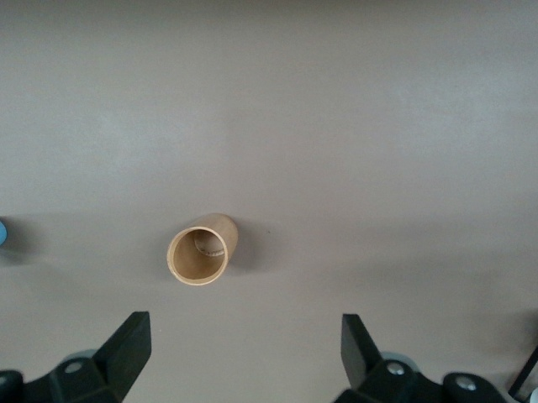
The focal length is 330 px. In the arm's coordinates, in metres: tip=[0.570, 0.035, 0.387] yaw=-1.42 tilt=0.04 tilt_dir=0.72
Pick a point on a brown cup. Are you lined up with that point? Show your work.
Brown cup: pixel (200, 251)
Spot straight below the gripper: (267, 220)
Error right in the picture ≈ -0.111 m
Error up in the picture ≈ -0.049 m
Picture right, in the arm's axes = (cos(yaw), sin(yaw)) = (cos(-1.42), sin(-1.42)) = (0.150, -0.989)
Picture up, in the arm's axes = (-sin(yaw), cos(yaw)) = (0.989, 0.150)
Move = error right · picture right + error up · picture up = -0.111 · (0.150, -0.989) + (-0.049) · (0.989, 0.150) = (-0.065, 0.102) m
Target = tip + move = (0.570, 0.035) + (-0.065, 0.102) = (0.505, 0.137) m
Length of the move = √((-0.065)² + 0.102²) = 0.121 m
Lined up (within 0.02 m)? 0.121 ≥ 0.02, so no
